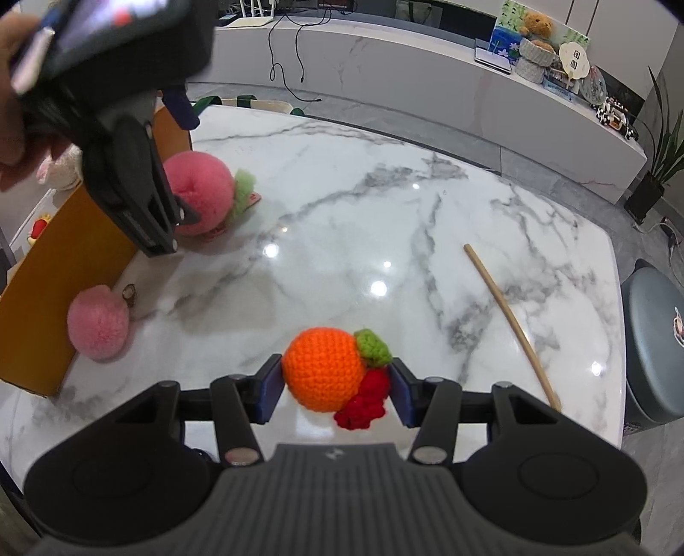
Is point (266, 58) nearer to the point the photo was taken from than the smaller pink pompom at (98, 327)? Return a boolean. false
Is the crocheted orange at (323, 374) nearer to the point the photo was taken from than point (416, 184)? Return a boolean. true
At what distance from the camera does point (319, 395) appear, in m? 0.12 m
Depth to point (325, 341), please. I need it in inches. 5 in
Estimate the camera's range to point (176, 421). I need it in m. 0.07 m
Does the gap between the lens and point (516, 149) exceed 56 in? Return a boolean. false
